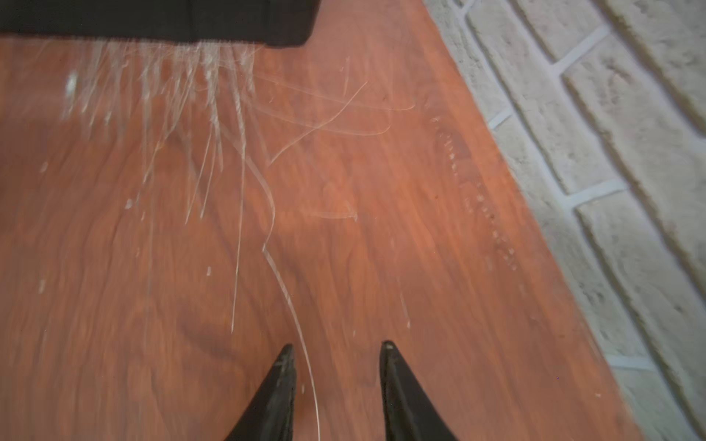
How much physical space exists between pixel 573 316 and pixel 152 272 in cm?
33.6

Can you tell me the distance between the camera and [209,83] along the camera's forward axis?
0.558 ft

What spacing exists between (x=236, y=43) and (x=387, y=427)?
0.241 m

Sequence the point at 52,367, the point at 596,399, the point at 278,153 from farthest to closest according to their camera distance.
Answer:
the point at 596,399, the point at 278,153, the point at 52,367

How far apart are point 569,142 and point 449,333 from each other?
196mm

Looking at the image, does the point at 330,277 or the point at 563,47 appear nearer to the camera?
the point at 330,277

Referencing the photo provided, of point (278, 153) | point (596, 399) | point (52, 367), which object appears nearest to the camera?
point (52, 367)

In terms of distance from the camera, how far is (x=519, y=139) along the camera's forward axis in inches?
9.90

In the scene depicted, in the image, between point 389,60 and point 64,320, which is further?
point 389,60

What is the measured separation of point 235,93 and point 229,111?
16mm

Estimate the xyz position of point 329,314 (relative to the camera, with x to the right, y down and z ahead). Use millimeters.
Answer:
(-9, 52, 146)

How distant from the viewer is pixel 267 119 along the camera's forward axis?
17.7 cm

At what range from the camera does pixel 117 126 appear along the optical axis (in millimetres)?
141

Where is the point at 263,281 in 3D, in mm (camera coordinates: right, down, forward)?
(-46, 33, 139)

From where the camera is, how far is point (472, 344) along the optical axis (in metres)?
0.176

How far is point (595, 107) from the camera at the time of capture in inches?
8.03

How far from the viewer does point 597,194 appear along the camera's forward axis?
21.4 centimetres

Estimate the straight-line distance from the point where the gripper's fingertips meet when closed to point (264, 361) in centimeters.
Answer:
5.5

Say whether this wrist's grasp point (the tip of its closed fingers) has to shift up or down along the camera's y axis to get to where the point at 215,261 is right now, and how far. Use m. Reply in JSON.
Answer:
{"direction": "up", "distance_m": 0.029}

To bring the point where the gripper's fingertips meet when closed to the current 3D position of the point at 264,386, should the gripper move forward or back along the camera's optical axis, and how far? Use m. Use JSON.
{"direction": "back", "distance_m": 0.022}

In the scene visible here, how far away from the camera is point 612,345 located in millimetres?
228

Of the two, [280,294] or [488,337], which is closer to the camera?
[280,294]

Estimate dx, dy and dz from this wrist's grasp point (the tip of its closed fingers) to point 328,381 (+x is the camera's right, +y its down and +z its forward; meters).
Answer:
(-0.009, 0.031, 0.038)

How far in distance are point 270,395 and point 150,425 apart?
80 mm

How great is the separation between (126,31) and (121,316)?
0.164m

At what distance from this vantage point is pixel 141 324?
11.5 cm

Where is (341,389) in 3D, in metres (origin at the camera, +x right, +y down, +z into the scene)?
(-0.002, 0.086, 0.134)
